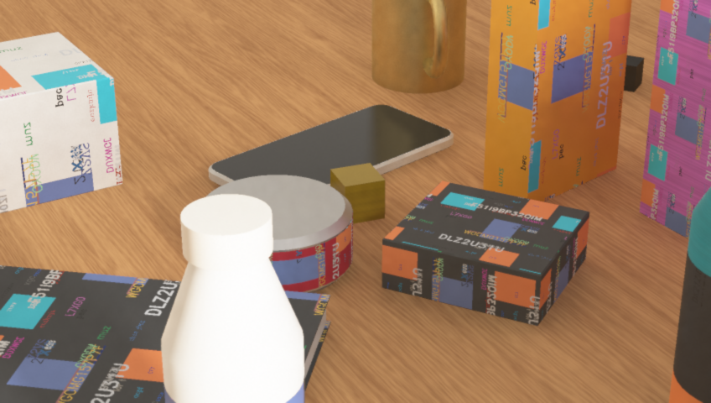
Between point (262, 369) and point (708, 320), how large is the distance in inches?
7.72

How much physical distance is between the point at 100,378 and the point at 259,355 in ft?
0.609

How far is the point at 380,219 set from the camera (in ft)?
2.580

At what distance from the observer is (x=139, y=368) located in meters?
0.619

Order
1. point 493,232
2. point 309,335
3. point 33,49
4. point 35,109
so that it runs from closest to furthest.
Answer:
point 309,335 → point 493,232 → point 35,109 → point 33,49

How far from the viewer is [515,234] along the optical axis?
0.705 metres

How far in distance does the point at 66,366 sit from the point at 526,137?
0.300 m

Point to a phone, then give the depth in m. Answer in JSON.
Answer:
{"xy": [340, 147], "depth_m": 0.857}

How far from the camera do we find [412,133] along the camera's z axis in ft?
2.873

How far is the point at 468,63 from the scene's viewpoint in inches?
39.85

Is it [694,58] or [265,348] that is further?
[694,58]

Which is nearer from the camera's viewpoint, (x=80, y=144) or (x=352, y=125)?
(x=80, y=144)

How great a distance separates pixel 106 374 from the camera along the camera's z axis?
0.615m

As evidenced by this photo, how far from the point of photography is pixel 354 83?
3.204ft

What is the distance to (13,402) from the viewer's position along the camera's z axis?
595mm

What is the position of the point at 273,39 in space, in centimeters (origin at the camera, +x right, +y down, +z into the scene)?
(-6.4, -12.6, 105.9)

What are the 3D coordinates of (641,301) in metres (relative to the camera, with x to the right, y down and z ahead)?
(0.148, 0.052, 0.703)

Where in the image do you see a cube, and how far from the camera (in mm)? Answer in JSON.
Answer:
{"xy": [361, 191], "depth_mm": 774}

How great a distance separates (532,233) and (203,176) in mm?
230
